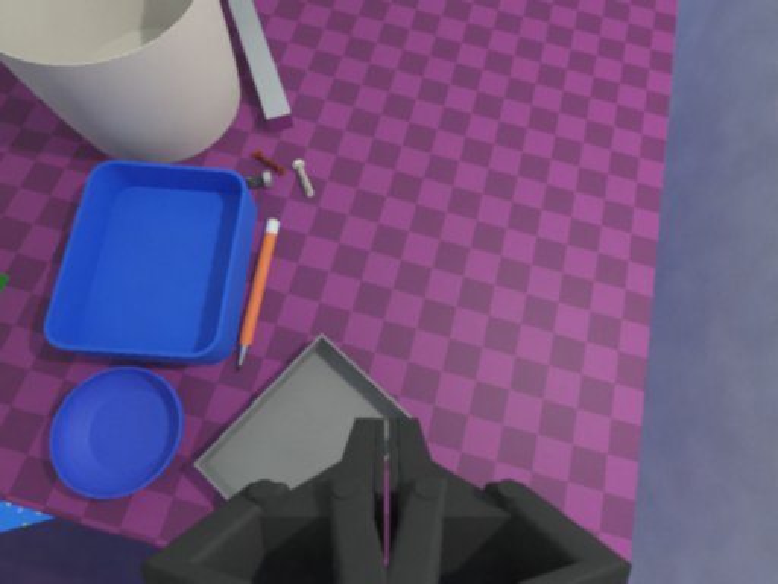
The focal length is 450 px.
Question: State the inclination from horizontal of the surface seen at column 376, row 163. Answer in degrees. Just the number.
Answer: 0

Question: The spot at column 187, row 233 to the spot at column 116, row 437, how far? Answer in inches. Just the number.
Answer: 6.6

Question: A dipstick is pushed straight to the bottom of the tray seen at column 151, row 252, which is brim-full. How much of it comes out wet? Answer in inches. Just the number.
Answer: 1.4

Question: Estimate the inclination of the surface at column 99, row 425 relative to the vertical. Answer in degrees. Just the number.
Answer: 89

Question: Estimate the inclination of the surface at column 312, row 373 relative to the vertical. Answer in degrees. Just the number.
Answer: 90

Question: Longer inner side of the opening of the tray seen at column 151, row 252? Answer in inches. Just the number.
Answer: 5.8

